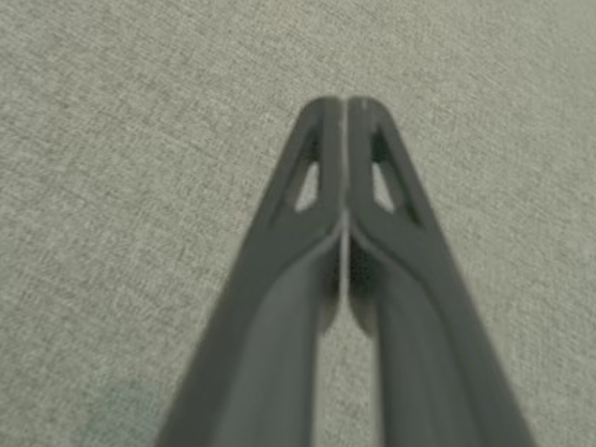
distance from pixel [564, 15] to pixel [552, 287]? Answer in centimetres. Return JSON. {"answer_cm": 17.8}
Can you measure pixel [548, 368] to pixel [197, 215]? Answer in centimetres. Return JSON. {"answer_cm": 11.6}
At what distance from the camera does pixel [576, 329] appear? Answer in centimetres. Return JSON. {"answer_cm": 23.6}
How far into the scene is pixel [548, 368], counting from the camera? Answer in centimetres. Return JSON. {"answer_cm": 22.3}
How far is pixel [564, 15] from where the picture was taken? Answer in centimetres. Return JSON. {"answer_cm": 35.2}
